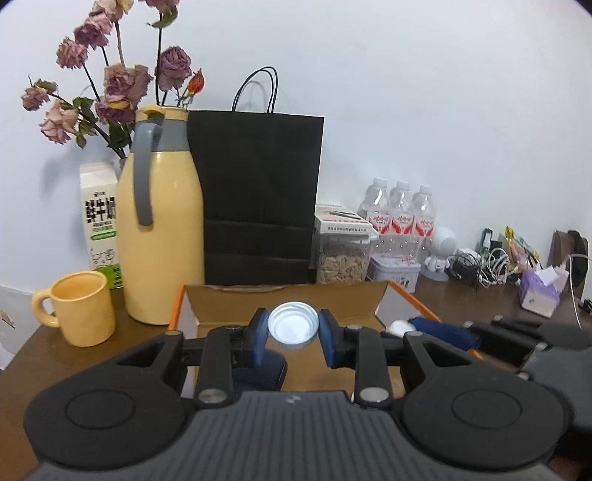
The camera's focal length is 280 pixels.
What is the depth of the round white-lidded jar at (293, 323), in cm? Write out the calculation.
Real span ≈ 2.3 cm
Edges: (293, 301), (293, 348)
Span in the image = 348 − 301 = 47 px
Distance = focal length × real span / span in the image = 280 × 2.3 / 47 = 13.7 cm
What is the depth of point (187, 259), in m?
0.370
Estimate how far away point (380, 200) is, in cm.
60.0
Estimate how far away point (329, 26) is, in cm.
47.3
